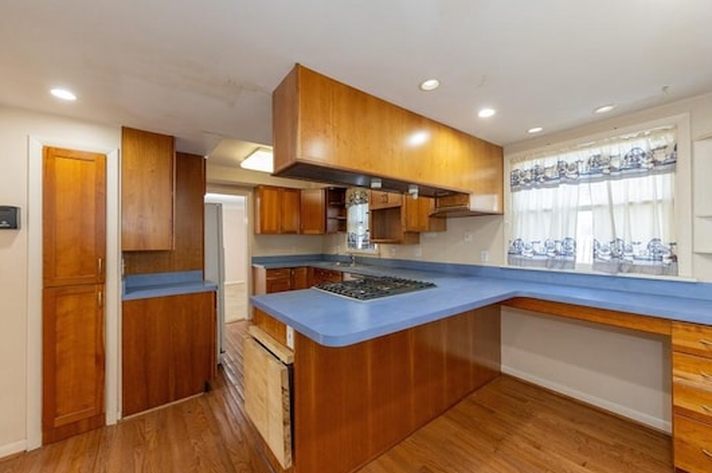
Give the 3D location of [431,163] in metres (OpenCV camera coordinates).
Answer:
(0.56, -0.54, 2.29)

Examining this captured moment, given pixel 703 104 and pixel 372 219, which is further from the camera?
pixel 372 219

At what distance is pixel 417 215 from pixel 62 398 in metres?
3.22

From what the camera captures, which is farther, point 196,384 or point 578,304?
point 196,384

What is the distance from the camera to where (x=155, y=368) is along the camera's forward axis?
2457 mm

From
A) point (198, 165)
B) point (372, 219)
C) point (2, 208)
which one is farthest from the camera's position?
point (372, 219)

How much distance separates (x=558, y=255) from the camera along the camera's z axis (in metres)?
2.61

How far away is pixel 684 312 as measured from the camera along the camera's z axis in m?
1.68

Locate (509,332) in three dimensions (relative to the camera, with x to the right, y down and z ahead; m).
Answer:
(1.53, 0.96, 3.05)

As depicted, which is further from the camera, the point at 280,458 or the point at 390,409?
the point at 390,409

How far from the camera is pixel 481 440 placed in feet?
6.86

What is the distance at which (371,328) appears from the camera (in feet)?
4.38

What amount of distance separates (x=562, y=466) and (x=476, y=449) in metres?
0.48

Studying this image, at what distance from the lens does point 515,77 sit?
1.74m

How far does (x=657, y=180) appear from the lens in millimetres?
2164

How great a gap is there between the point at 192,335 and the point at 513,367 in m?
3.03

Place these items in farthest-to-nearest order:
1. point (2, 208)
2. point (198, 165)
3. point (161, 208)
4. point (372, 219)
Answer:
point (372, 219) > point (198, 165) > point (161, 208) > point (2, 208)

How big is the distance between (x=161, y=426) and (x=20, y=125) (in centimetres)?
230

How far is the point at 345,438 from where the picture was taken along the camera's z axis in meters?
1.76

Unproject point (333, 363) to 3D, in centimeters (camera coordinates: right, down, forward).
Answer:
(-13, 71, 171)

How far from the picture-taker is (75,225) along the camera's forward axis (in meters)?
2.16

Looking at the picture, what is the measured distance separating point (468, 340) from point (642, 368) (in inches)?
47.1

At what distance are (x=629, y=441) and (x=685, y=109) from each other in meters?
2.23
